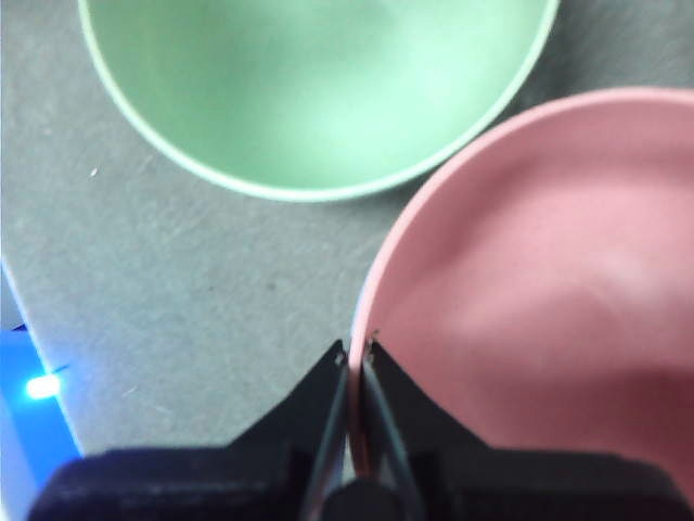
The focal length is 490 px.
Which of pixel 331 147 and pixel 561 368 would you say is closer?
pixel 561 368

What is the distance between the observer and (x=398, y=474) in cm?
8.1

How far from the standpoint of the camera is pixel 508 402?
17.0 centimetres

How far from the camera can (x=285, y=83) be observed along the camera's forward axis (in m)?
0.215

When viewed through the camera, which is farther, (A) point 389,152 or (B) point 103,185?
(B) point 103,185

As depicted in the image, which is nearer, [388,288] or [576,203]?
[388,288]

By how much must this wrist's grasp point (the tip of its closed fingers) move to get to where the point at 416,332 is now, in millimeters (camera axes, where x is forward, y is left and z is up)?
(26, -20, 2)

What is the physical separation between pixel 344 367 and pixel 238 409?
12.0cm

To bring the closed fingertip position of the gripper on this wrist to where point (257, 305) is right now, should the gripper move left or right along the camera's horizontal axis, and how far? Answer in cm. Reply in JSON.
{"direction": "left", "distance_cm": 4.3}

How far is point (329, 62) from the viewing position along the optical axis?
8.43 inches

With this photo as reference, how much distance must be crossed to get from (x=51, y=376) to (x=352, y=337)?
0.178 m

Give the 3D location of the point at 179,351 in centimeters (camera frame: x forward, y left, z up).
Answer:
(21.8, 7.8, -4.1)

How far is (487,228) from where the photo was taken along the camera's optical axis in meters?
0.160

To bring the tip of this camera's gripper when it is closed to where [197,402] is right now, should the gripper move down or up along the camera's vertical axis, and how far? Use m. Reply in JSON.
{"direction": "down", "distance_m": 0.037}

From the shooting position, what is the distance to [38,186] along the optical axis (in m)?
0.226

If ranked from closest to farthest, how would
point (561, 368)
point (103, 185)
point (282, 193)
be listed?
point (282, 193), point (561, 368), point (103, 185)

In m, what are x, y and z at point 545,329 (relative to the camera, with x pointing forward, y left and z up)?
(0.175, -0.068, -0.025)

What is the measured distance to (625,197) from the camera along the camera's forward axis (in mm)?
156

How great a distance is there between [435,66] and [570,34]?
63 mm

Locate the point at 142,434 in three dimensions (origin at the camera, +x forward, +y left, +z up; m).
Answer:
(0.217, 0.094, -0.078)

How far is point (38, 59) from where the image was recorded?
22.9cm

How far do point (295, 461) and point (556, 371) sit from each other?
13.7 centimetres

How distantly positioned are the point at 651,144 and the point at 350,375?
0.103m

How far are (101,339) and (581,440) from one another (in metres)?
0.200

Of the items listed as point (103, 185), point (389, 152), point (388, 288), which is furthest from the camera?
point (103, 185)

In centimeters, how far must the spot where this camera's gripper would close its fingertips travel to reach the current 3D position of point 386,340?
1.7

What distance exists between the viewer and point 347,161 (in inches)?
7.74
